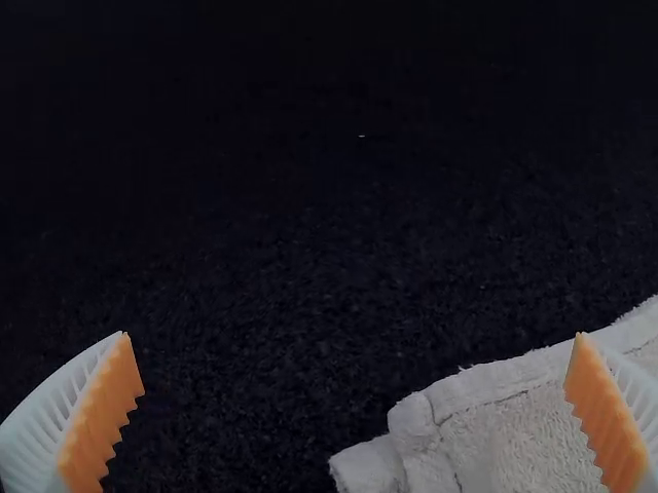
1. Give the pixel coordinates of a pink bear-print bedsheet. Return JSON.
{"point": null}
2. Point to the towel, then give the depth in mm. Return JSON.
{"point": [514, 426], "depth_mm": 139}
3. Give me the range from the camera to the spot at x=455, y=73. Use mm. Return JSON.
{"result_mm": 262}
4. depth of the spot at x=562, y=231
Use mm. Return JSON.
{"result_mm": 208}
